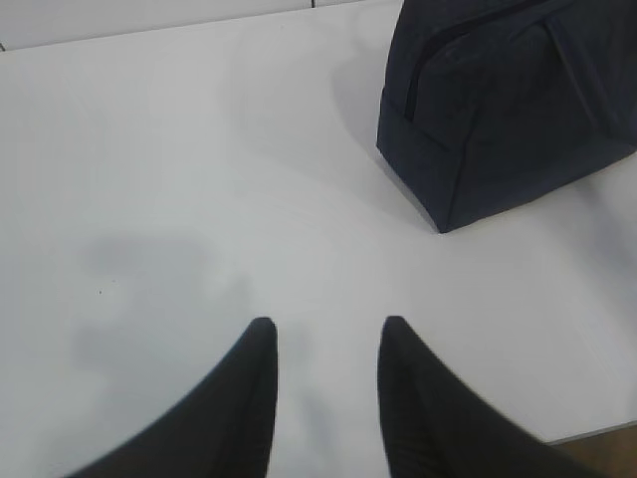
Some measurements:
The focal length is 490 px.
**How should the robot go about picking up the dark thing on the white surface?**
Pinch a folded edge gently, then lift slowly.

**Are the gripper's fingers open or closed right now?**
They're open, with a gap between.

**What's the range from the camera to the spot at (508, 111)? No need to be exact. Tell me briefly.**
About 32 cm from the camera.

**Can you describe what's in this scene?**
A black item that looks like fabric, with folds and seams, sits at the upper right of a plain white surface and runs out of the frame. Two dark gripper fingers reach in from the bottom, and the rest of the surface is mostly empty apart from soft shadows. A bit of brown shows past the surface's edge at the lower right.

